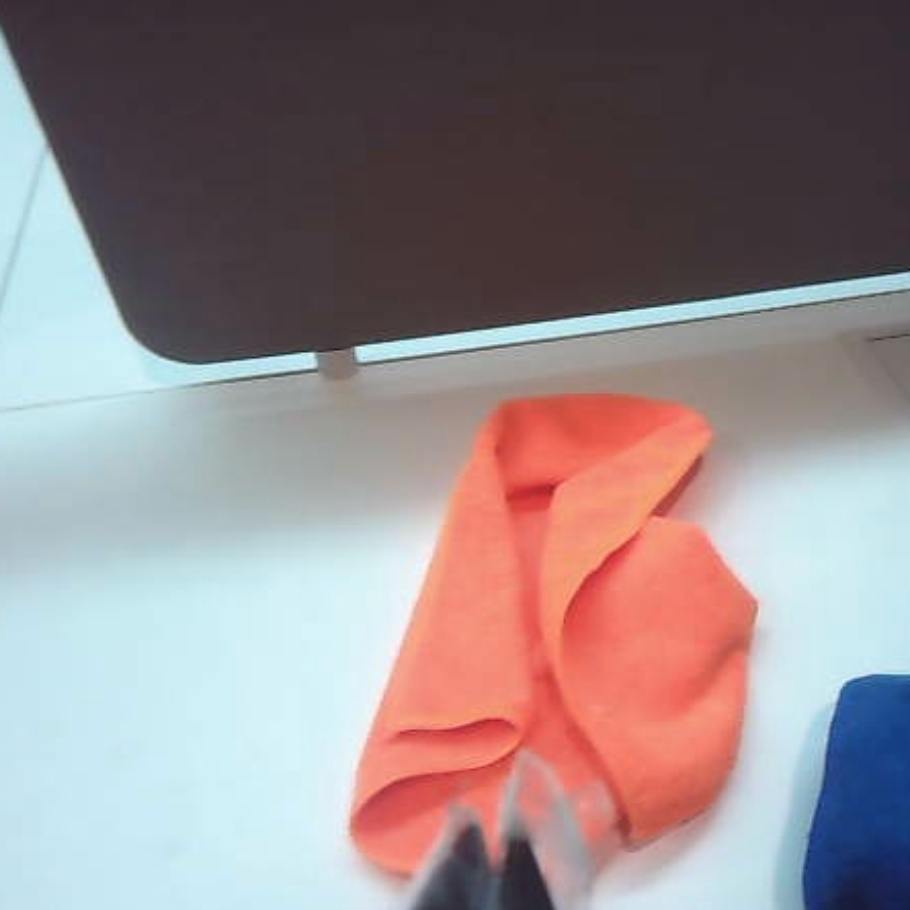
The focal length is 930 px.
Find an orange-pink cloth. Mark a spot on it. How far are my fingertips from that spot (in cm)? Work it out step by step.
Where the fingertips would meet: at (490, 867), depth ≈ 9.5 cm
Orange-pink cloth: at (564, 617), depth ≈ 39.4 cm
Forward = object depth − fingertip depth = 39.4 − 9.5 = 29.9 cm
Right of the fingertips ≈ 0.2 cm
Down from the fingertips ≈ 1.5 cm
Total distance = √(forward² + right² + down²) = √(29.9² + 0.2² + 1.5²) = 29.9 cm
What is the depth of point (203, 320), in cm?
49.8
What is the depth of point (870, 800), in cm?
30.7
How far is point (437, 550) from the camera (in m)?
0.437
